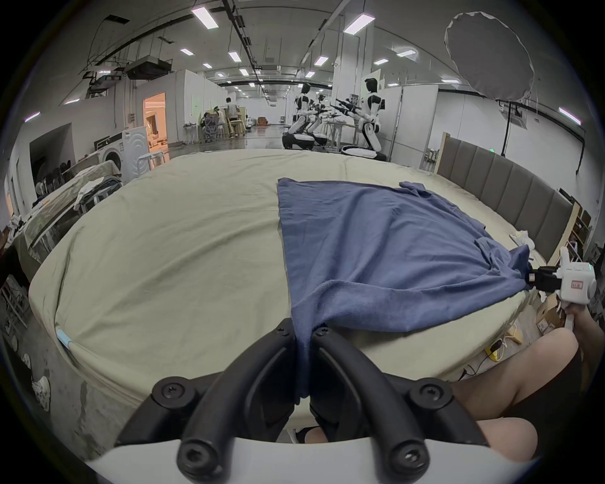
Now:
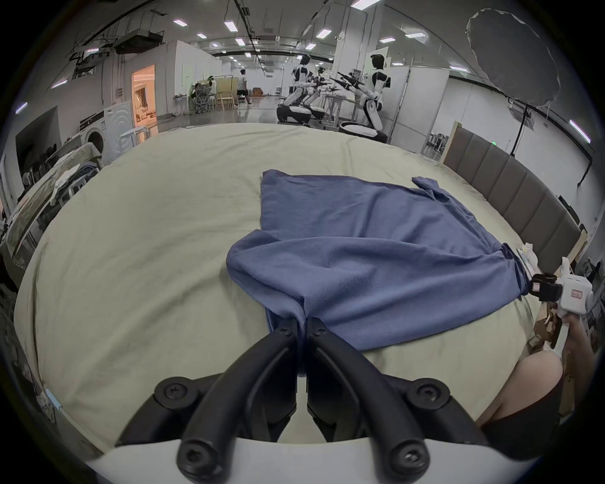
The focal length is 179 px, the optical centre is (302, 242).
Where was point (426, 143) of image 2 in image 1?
[425, 160]
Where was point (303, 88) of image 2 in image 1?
[306, 116]
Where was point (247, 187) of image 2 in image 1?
[267, 189]
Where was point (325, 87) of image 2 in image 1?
[325, 113]
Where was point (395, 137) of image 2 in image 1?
[394, 157]
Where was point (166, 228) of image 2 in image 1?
[209, 210]
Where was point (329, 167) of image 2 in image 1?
[328, 177]
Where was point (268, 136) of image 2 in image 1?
[278, 158]
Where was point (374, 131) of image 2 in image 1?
[374, 153]
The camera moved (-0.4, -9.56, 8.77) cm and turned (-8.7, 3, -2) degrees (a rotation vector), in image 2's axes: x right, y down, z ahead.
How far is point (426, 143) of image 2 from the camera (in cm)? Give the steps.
Match in image 1: (425, 160)
Lens distortion: too large to triangulate
Depth ≈ 210.7 cm
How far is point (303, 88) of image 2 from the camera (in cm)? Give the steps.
Match in image 1: (306, 116)
Lens distortion: too large to triangulate
Depth ≈ 273.0 cm
